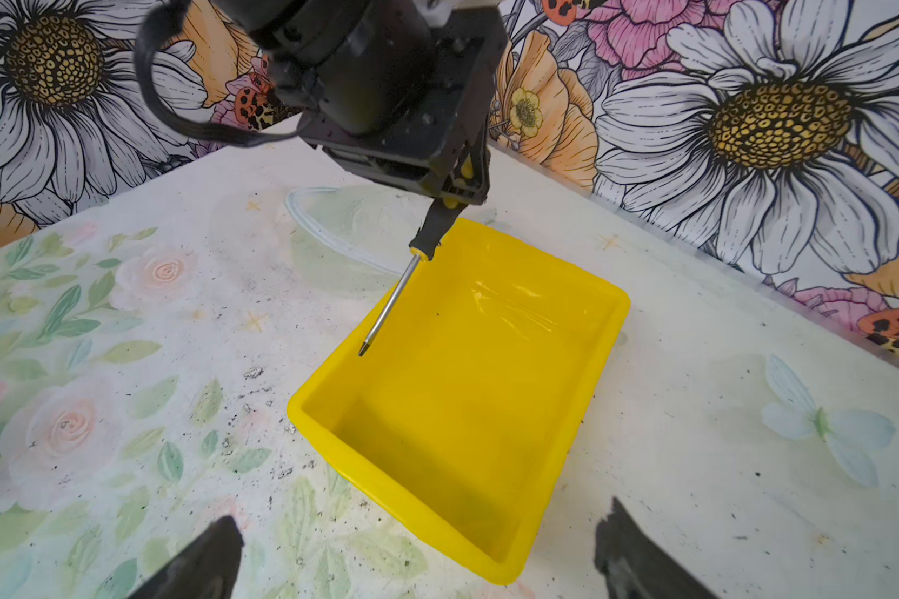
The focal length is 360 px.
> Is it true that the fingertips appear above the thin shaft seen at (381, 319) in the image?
Nope.
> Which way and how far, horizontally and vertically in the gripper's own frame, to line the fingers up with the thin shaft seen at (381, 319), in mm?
Move 25 millimetres to the left and 27 millimetres down.
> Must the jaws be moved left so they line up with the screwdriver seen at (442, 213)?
nope
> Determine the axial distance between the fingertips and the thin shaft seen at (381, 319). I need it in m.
0.175 metres.
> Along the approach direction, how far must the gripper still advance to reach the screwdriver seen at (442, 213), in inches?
Roughly 7.1 inches.
